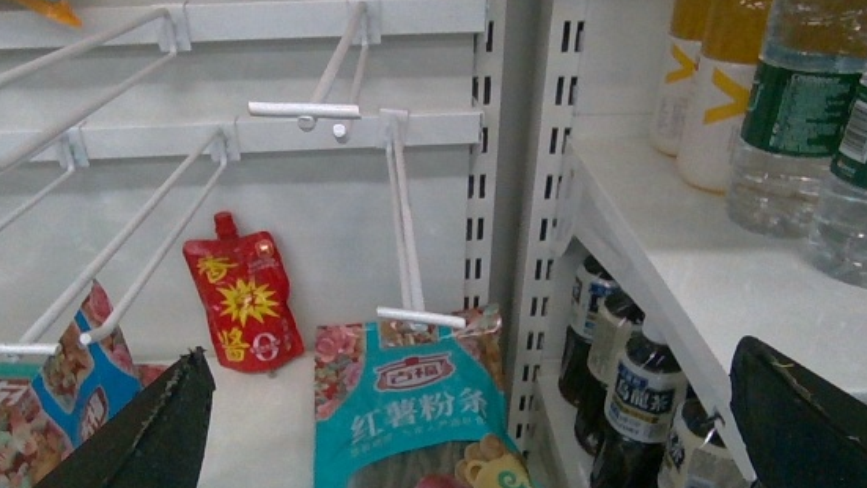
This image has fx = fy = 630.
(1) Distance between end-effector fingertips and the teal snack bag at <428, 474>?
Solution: 43 centimetres.
